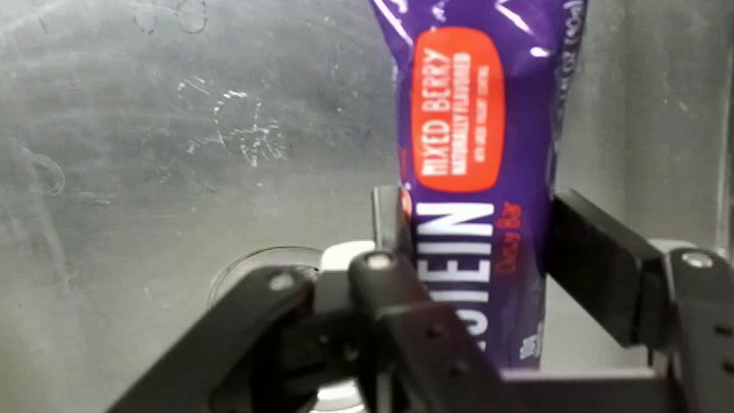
Input: Verify: the spot at (x=56, y=387) has smaller depth from the camera than the candy bar at (x=478, y=2).
Output: nope
Input: Tell me the distance between the spot at (x=368, y=225) and the spot at (x=615, y=280). Give it in cm. Tell me briefly.
Output: Just about 20.5 cm.
Input: Range to the spot at (x=543, y=224), in cm? Answer in a sentence.
Output: Its depth is about 15.6 cm.
Input: How far is the candy bar at (x=478, y=2) from the spot at (x=385, y=132), in cm? Tell me briefly.
Output: Close to 17.9 cm.
Input: closer to camera: the spot at (x=675, y=384) or the spot at (x=368, y=225)? Tell me briefly.
Output: Closer: the spot at (x=675, y=384)
Input: How far from the camera would you say the spot at (x=122, y=23) is, in cm? Answer in a sentence.
Output: That's 30.2 cm.
